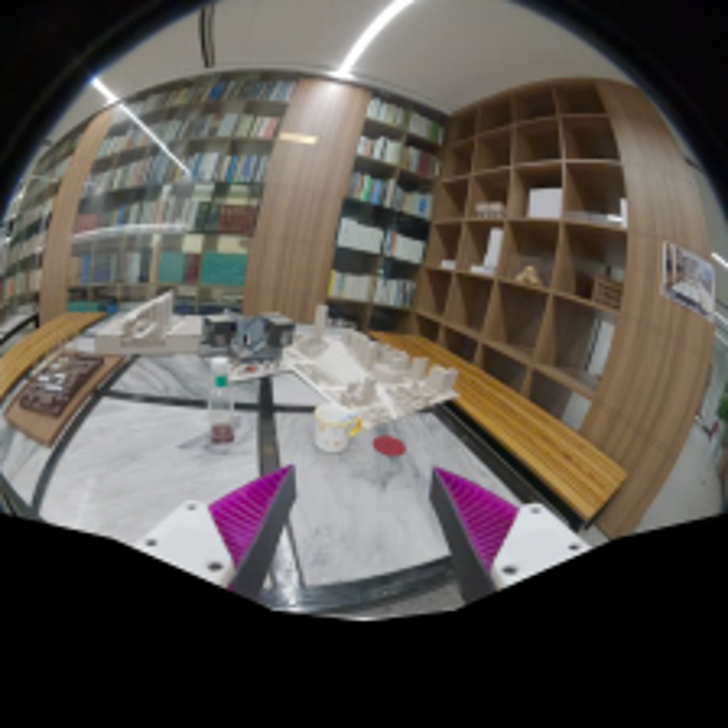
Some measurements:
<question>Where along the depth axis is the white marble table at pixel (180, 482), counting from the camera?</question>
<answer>Approx. 0.45 m.</answer>
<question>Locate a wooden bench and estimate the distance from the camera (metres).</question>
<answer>(521, 440), 1.06 m</answer>
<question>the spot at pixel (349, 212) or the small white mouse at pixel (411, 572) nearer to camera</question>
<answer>Not in frame.</answer>
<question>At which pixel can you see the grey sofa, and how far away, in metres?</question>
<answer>Not in the image.</answer>
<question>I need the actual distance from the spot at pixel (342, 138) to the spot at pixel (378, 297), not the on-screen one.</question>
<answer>Approx. 1.70 m.</answer>
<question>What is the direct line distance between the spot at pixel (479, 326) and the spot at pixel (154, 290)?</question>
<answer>Approx. 3.25 m.</answer>
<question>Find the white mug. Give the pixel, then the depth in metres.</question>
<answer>(336, 424), 0.65 m</answer>
